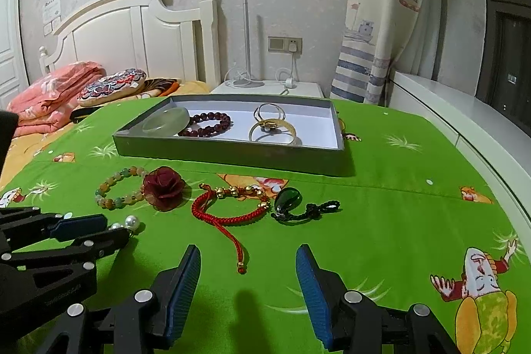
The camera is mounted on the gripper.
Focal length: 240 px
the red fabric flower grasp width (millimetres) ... 40
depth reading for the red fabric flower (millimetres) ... 209
